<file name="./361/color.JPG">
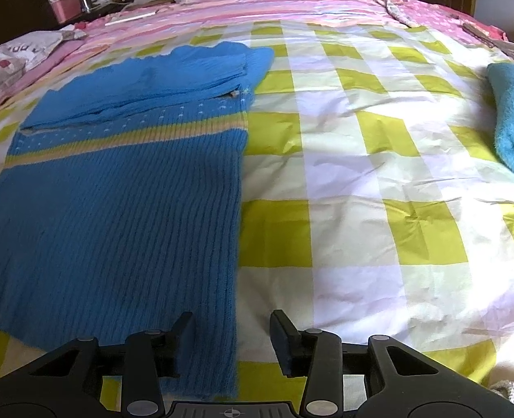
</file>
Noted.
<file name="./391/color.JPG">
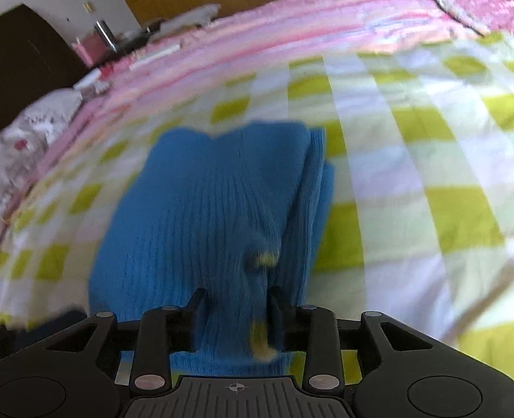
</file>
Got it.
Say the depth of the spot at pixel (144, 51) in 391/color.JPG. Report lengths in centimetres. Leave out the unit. 111.1
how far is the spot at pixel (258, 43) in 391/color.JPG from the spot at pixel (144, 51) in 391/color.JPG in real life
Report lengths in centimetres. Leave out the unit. 76.6
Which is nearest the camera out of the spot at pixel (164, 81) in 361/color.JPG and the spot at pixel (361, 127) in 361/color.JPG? spot at pixel (361, 127) in 361/color.JPG
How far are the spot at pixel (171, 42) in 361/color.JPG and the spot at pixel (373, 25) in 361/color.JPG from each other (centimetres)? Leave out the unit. 43.8
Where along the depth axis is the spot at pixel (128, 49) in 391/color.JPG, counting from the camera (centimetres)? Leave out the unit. 126.3
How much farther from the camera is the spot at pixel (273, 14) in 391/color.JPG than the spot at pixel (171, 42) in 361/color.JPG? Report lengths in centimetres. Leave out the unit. 24.0
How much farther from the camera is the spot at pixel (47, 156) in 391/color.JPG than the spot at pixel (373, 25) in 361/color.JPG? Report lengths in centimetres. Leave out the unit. 9.0
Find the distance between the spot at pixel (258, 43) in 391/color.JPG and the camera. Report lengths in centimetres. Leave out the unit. 61.3
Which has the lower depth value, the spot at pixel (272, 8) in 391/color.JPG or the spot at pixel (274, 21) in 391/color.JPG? spot at pixel (274, 21) in 391/color.JPG
